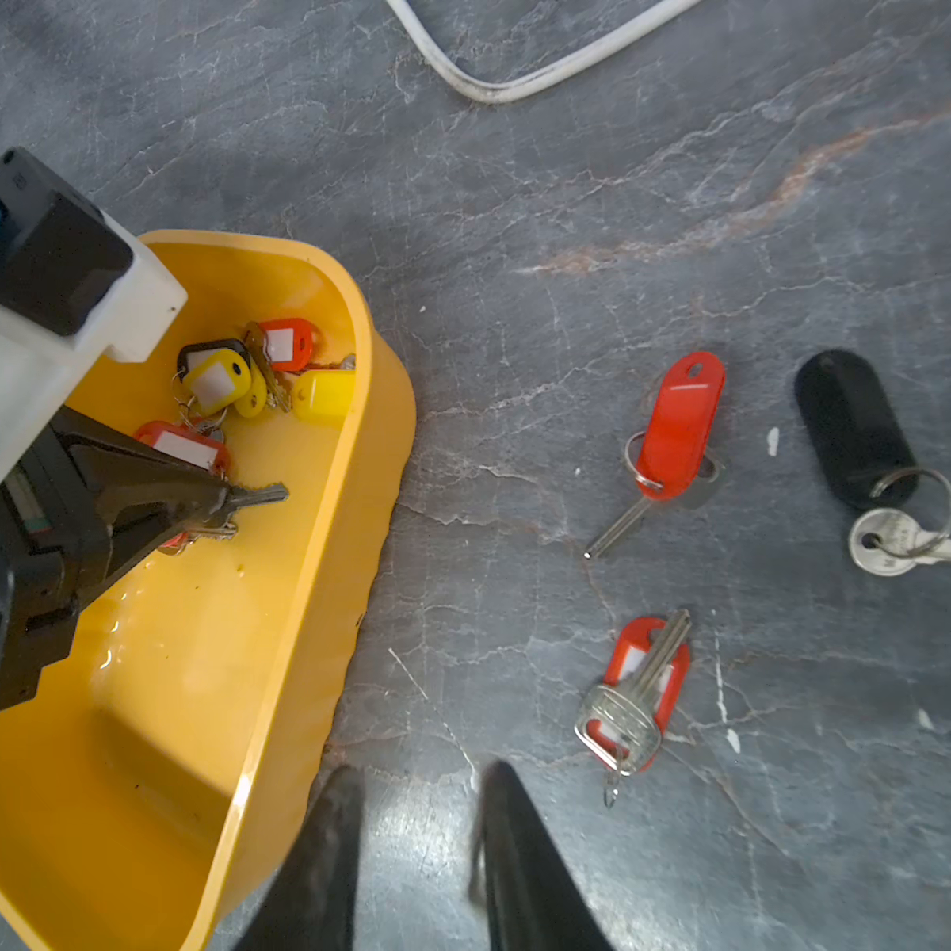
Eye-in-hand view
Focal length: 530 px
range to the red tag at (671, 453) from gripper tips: 126 mm.
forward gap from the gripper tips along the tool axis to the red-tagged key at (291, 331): 187 mm.
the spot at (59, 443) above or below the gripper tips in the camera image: Above.
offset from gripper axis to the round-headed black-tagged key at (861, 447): 132 mm to the right; 22 mm up.
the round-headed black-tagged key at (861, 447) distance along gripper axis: 85 mm.
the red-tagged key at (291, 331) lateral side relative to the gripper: Left.
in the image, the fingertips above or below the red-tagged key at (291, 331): Below.
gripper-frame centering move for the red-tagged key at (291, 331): 63 mm to the left; 32 mm up.
